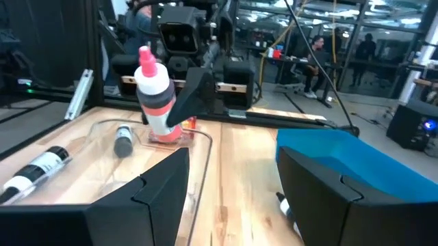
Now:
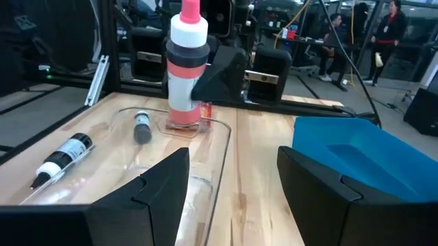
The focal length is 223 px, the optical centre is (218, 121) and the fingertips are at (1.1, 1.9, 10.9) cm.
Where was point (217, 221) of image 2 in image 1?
[198, 235]
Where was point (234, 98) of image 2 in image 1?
[210, 110]
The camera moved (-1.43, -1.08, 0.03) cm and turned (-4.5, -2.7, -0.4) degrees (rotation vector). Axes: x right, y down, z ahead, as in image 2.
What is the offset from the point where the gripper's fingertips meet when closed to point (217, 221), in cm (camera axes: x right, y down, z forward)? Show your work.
Match in image 1: (198, 235)
Lens distortion: small
With the camera's turn undone = (198, 235) rotated by (4.5, 2.7, 0.4) degrees = (208, 213)
Parallax in x = 208 − 217 = -9 px, too small to triangulate
Depth by eye ≈ 29.8 cm
Right of the camera ≈ 0.0 cm
Down from the camera ≈ 13.6 cm
From the fingertips = (right, down, depth) − fingertips = (0.0, 13.6, 29.8) − (1.1, 1.9, 10.9) = (-1.1, 11.7, 18.9) cm
Between the fingers? no
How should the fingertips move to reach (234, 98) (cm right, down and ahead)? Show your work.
Match in image 1: (210, 110)
Lens distortion: small
With the camera's turn undone = (210, 110) rotated by (4.5, 2.7, 0.4) degrees = (221, 92)
Parallax in x = 221 − 234 = -13 px
Pixels from centre = 221 − 218 = 3 px
Depth = (focal length × move right − pixels from centre × move ahead) ÷ parallax = (223 × (-1.43) − 3 × 0.03) ÷ (-13) = (-318.89 − 0.09) ÷ (-13) = -318.98 ÷ (-13) = 24.5 cm
Right of the camera = (x − centre x) × depth ÷ focal length = (234 − 218) × 24.5 ÷ 223 = 1.8 cm
Down from the camera = (y − centre y) × depth ÷ focal length = (98 − 121) × 24.5 ÷ 223 = -2.5 cm
From the fingertips = (right, down, depth) − fingertips = (1.8, -2.5, 24.5) − (1.1, 1.9, 10.9) = (0.7, -4.4, 13.6) cm
Between the fingers? no
